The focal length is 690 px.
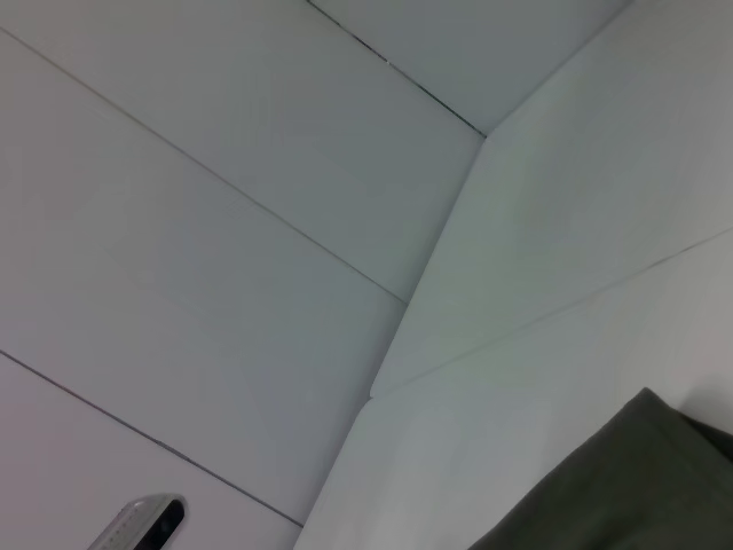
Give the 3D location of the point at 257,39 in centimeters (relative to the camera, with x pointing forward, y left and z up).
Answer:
(118.9, 19.8, 40.7)

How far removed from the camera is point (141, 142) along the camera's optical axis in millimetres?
1048

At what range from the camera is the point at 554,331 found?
64.0cm

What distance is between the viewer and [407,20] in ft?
3.94

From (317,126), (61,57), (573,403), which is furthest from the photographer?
(317,126)

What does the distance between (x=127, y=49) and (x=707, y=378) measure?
0.97 meters

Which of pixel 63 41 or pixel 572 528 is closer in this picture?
pixel 572 528

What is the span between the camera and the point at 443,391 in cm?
78.9

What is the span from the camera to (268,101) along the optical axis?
1161 mm

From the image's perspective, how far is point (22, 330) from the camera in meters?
0.90

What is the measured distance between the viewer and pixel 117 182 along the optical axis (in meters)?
1.01

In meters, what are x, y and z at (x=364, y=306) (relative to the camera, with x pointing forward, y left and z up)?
(1.112, 0.014, -0.045)

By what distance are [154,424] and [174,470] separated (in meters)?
0.07

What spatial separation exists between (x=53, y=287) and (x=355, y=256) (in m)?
0.45

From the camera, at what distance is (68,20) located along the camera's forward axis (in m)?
1.06

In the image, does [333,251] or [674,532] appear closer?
[674,532]

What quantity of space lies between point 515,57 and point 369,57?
27.1 cm

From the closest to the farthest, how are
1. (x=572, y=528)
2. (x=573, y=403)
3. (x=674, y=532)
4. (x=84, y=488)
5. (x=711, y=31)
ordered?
(x=674, y=532) → (x=572, y=528) → (x=573, y=403) → (x=711, y=31) → (x=84, y=488)

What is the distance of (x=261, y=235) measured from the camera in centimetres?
107.9

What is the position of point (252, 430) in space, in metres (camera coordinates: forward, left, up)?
(0.979, 0.170, -0.213)

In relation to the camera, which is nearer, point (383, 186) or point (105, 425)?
point (105, 425)

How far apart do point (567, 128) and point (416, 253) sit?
345 millimetres

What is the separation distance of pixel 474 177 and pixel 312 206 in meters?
0.30
